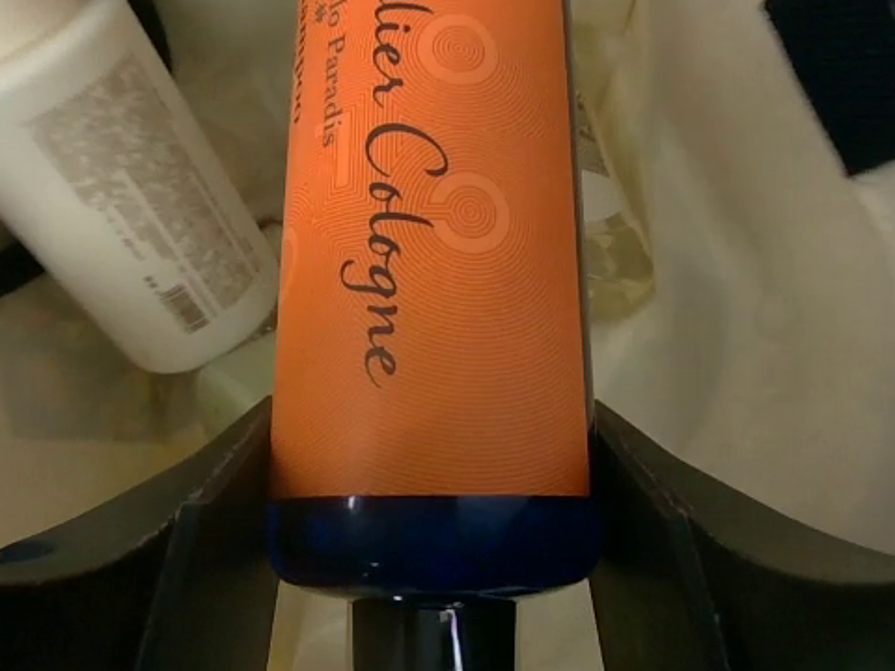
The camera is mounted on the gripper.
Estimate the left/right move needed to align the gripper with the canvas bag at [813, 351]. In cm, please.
9 centimetres right
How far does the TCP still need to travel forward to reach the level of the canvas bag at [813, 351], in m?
0.03 metres
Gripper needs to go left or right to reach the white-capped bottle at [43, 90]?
left
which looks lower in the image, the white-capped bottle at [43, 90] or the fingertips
the fingertips
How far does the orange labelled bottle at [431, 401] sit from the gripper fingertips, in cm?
5 centimetres
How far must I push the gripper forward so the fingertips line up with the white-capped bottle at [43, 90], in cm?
9 centimetres
